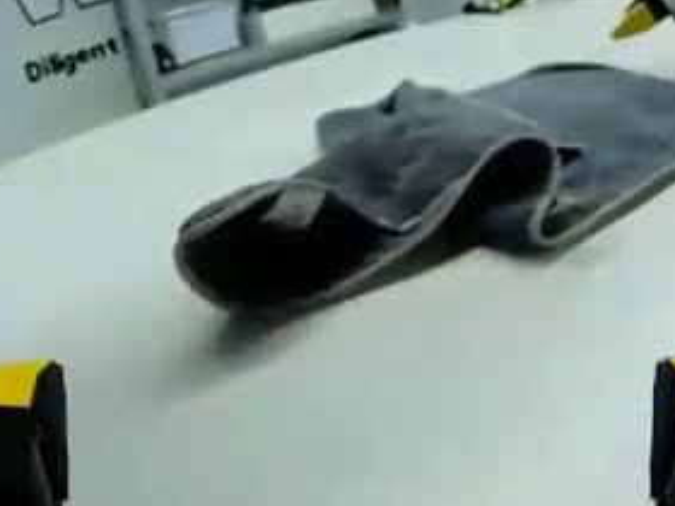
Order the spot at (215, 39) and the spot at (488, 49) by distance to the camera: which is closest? Closer: the spot at (488, 49)
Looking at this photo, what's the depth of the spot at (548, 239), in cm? Roughly 26.8 cm.
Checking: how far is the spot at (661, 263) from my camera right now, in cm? Around 23.1 cm.
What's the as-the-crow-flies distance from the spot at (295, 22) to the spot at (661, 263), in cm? It's about 256.5 cm.
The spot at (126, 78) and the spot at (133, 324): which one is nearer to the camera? The spot at (133, 324).
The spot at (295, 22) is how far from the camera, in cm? 246.3 cm.
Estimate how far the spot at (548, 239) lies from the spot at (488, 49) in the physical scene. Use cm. 67.7 cm or so.
